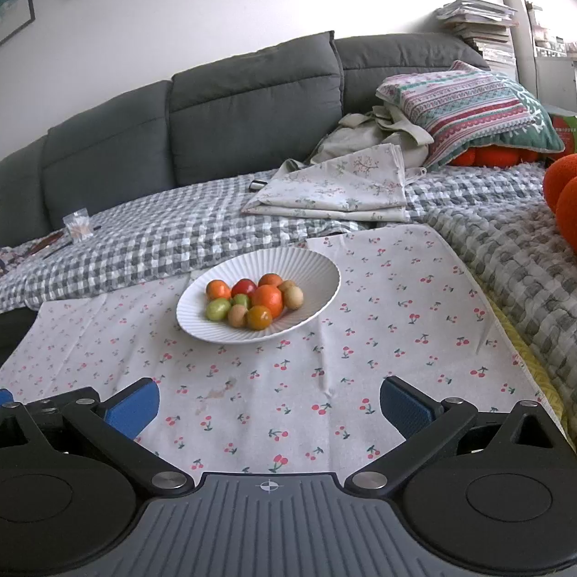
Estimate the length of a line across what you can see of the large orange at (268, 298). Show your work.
Actual span ≈ 4.0 cm
Edge pixels: (254, 290), (283, 307)
Span in the image = √((283 - 254)² + (307 - 290)²) = 34 px
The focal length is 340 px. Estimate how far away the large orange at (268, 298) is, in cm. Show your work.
Distance from the camera = focal length · actual span / span in the image = 340 · 4.0 / 34 = 40.0 cm
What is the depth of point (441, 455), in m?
0.063
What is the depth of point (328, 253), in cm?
52.0
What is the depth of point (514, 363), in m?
0.251
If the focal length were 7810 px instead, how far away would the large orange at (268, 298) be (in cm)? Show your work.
Distance from the camera = focal length · actual span / span in the image = 7810 · 4.0 / 34 = 918.8 cm
